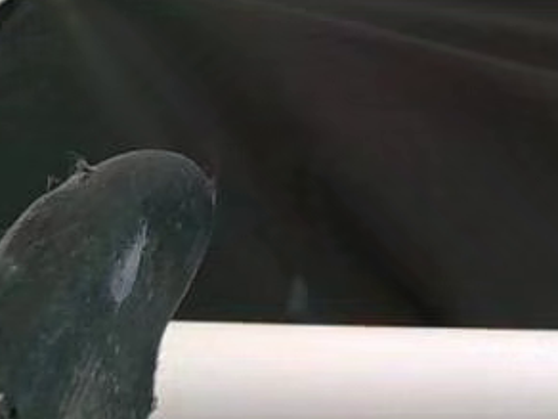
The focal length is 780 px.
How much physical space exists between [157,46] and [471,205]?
0.204 meters

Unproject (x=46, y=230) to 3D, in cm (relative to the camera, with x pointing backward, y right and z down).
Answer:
(-7.5, -2.1, 0.2)

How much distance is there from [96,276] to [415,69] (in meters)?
0.332

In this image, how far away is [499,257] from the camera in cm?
26.4

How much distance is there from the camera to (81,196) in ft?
0.265

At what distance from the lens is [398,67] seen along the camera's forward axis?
386mm

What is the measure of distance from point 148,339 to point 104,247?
11 millimetres

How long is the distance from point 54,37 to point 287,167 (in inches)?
7.27

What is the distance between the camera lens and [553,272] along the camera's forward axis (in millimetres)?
256

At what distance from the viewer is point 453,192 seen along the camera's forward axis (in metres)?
0.296

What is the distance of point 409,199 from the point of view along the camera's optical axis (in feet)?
0.964

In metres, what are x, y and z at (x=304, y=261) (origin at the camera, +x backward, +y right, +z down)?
(-0.268, 0.010, 0.017)

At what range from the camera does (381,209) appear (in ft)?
0.949

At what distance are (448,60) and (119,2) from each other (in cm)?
20.2

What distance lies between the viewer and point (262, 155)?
12.73 inches

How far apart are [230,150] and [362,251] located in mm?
86

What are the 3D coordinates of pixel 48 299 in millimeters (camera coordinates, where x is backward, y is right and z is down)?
(-68, -19, 7)

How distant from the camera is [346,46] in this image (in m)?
0.407
